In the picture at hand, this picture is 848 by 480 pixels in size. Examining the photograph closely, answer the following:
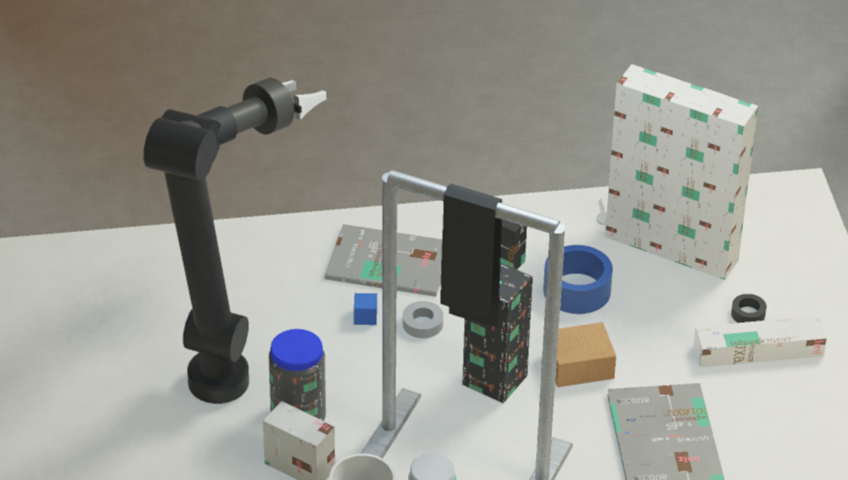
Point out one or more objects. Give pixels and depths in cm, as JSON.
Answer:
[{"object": "box", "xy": [759, 341], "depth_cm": 382.2}]

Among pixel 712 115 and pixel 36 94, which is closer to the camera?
pixel 712 115

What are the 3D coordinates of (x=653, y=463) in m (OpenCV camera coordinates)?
(0.322, 0.313, 3.675)

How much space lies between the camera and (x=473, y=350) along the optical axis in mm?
3741

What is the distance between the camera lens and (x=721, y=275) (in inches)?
156.36

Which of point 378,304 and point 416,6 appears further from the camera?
point 416,6

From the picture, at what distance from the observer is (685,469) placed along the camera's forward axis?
3667mm

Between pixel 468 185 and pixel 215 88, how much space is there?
1.920 feet

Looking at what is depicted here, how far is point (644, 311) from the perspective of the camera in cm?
392.2

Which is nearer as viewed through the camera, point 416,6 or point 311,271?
point 311,271

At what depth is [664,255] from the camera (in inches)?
157.67

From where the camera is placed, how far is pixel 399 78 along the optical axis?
17.456ft

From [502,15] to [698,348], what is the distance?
70.04 inches

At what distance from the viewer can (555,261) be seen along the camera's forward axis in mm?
3368

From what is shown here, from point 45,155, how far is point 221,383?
1497 mm

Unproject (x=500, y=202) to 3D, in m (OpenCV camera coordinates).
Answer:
(0.098, -0.048, 3.374)

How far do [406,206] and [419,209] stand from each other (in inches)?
0.84

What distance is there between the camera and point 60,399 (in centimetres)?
377.0
